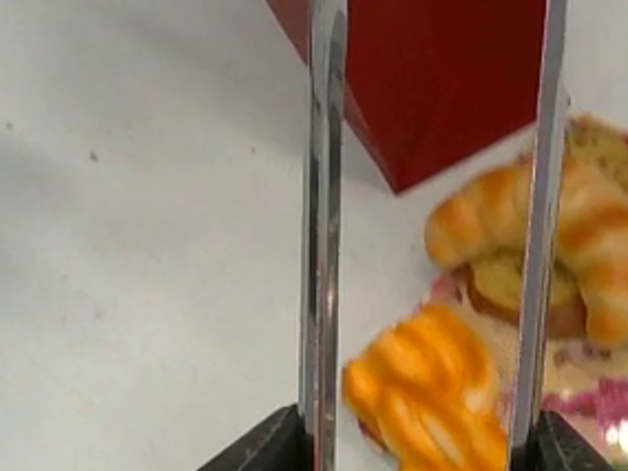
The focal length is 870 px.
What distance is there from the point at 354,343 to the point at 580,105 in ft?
0.607

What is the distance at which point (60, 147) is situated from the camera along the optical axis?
23.20 inches

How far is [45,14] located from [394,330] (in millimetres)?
361

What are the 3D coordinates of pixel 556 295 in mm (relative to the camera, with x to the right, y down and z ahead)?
(119, 29, 415)

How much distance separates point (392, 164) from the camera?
0.472 metres

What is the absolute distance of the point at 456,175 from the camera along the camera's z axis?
0.492 metres

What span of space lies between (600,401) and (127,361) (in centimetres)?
26.7

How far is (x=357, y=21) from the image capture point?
0.380 metres

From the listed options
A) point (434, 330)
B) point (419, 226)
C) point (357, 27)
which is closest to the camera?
point (357, 27)

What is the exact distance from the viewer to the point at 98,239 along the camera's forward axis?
0.552 metres

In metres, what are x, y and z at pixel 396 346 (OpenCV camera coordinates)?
(0.041, 0.054, 0.420)

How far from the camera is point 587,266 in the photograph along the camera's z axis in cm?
38.8

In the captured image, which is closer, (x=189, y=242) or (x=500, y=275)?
(x=500, y=275)

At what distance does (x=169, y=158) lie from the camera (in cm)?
55.9

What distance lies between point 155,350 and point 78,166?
139 mm

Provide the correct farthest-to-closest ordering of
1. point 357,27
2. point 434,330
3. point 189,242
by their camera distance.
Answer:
point 189,242
point 434,330
point 357,27

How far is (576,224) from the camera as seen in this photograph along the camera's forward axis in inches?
15.32

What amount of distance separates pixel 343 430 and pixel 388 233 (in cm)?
11.3

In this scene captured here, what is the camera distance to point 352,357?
0.468 metres

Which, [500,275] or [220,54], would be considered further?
[220,54]

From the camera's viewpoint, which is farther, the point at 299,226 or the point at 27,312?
the point at 27,312

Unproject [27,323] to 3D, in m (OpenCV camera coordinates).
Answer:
(-0.168, 0.054, 0.544)

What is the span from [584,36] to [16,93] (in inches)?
14.55
